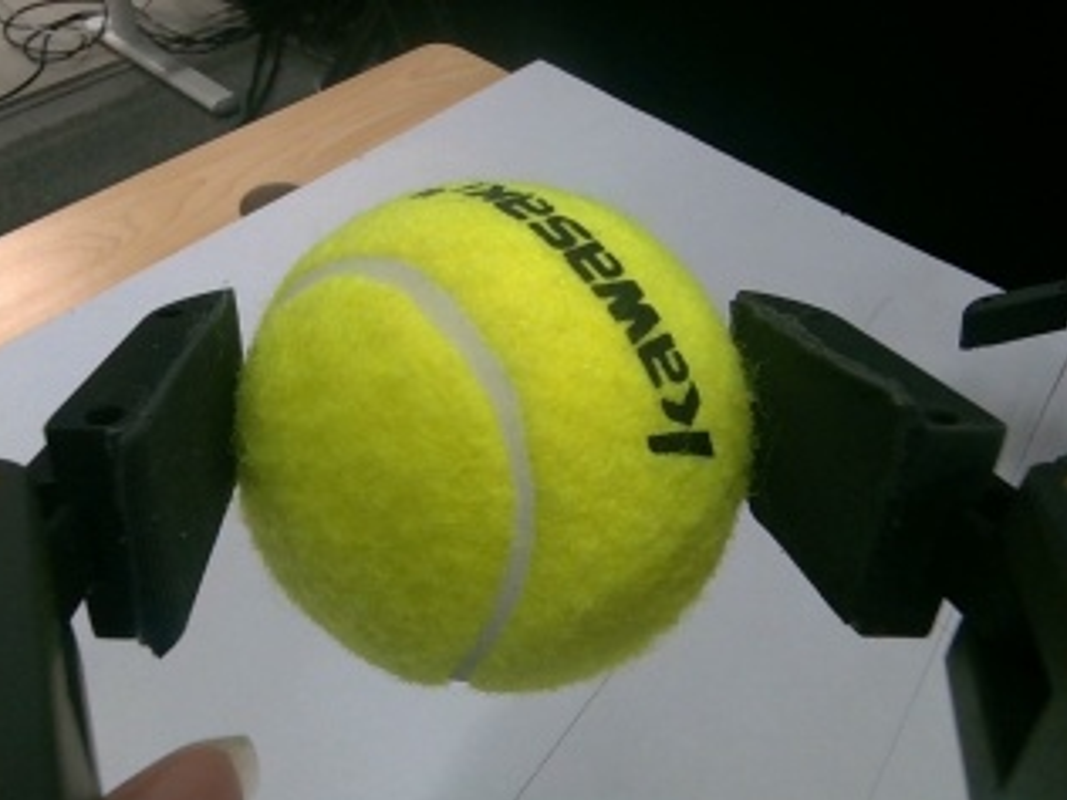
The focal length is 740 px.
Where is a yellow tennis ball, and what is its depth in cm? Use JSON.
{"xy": [491, 437], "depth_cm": 6.3}
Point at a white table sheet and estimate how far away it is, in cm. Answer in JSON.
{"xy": [771, 710], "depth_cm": 27.1}
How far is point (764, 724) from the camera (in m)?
0.268
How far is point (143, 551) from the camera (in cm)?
7.4
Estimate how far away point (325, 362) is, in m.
0.070
